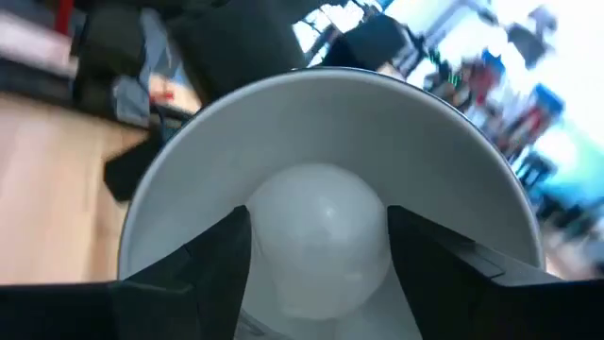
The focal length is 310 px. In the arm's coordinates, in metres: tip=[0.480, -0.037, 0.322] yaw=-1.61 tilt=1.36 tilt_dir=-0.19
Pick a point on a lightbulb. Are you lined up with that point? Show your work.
Lightbulb: at (320, 227)
Spot straight below the gripper: (330, 222)
Offset right in the image ≈ -0.004 m
Offset up in the image ≈ -0.004 m
Image right, in the arm's axes = (cos(yaw), sin(yaw)) = (cos(-1.61), sin(-1.61)) = (-0.039, -0.999)
Image up, in the arm's axes = (-sin(yaw), cos(yaw)) = (0.999, -0.039)
Move = offset right × image right + offset up × image up = -0.004 × (-0.039, -0.999) + (-0.004) × (0.999, -0.039) = (-0.004, 0.004) m
Target = tip + move = (0.480, -0.037) + (-0.004, 0.004) = (0.476, -0.033) m
Distance to move = √((-0.004)² + 0.004²) = 0.006 m
Lined up (within 0.02 m)? 0.006 < 0.02, so yes
